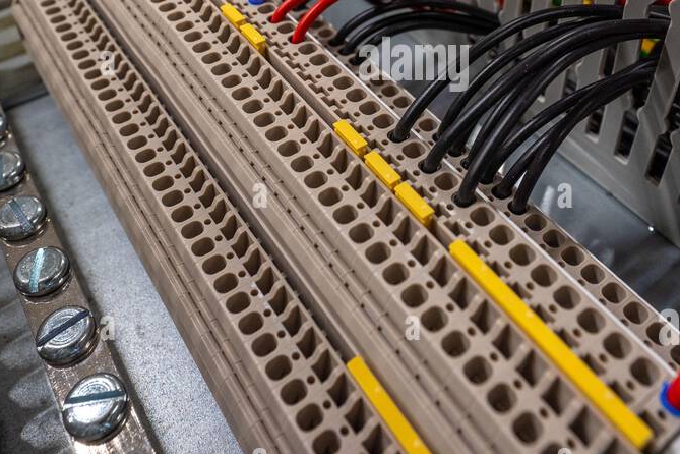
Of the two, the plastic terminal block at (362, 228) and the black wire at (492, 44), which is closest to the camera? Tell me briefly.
the plastic terminal block
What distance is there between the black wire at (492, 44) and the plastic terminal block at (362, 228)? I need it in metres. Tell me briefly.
They're about 0.057m apart.
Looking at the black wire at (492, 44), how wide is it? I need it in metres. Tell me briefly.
The black wire at (492, 44): about 0.003m.
